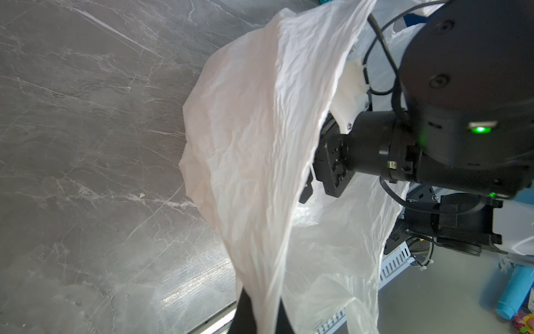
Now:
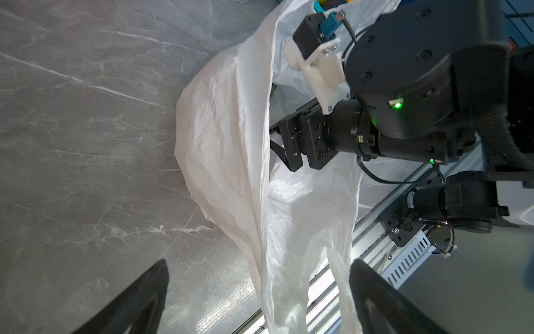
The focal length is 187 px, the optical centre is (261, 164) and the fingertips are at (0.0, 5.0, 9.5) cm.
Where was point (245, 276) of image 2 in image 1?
[229, 263]
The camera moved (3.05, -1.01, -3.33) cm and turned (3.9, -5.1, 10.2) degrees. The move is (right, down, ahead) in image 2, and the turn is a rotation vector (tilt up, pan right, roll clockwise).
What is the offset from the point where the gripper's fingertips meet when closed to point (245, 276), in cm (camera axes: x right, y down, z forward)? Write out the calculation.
Match in image 1: (229, 263)
Lens distortion: small, but non-square pixels can throw off triangulation
Depth by eye ~ 32.0 cm
Right of the camera ~ -2.6 cm
Down from the camera ~ 18.0 cm
Offset = (right, down, depth) - fingertips = (-2.6, 18.0, 32.0) - (0.0, 5.0, 9.5) = (-2.6, 13.0, 22.5) cm
Would closing now pinch that exact spot? no
